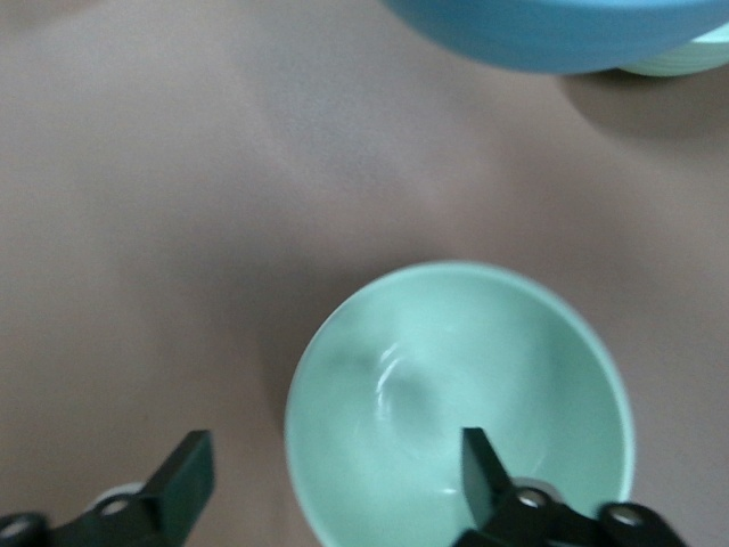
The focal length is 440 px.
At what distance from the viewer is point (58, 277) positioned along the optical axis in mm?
273

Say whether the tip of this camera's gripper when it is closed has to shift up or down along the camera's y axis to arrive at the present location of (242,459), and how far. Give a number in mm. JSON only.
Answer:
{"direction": "down", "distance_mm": 41}

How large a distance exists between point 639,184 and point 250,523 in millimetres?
289

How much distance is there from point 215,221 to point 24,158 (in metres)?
0.15

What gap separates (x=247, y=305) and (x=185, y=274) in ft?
0.15

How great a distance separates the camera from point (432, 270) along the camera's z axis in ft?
0.64

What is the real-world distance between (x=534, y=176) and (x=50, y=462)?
1.061 ft

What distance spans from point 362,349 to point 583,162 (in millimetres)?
173

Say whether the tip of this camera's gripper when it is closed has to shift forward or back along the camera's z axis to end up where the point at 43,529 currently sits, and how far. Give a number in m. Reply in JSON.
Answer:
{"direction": "back", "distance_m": 0.065}

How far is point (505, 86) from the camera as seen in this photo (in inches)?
10.93

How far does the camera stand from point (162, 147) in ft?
0.95

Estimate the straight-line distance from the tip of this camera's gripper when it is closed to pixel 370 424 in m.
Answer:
0.06

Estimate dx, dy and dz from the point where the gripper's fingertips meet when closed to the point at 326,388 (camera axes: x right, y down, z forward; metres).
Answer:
(-0.009, -0.007, 0.044)

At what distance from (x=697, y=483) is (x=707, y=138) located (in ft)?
0.63

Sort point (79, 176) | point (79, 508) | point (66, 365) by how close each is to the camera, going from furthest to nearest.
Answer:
point (79, 176), point (66, 365), point (79, 508)

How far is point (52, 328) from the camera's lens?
26.5cm

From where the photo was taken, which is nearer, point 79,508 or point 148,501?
point 148,501

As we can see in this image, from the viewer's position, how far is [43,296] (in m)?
0.27

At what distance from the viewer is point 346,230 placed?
0.26 meters

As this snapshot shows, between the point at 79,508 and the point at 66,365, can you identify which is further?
the point at 66,365

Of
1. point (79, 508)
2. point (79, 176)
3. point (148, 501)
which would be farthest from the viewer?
point (79, 176)

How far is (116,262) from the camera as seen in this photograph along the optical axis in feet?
0.89

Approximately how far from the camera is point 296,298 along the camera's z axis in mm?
257

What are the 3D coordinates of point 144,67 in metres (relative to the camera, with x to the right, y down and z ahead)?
(-0.156, -0.145, 0.306)

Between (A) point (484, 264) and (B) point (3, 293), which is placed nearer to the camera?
(A) point (484, 264)

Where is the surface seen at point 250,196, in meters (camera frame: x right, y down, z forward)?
(-0.073, -0.049, 0.275)

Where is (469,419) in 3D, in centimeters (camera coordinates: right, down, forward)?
(5.2, 7.3, 22.3)
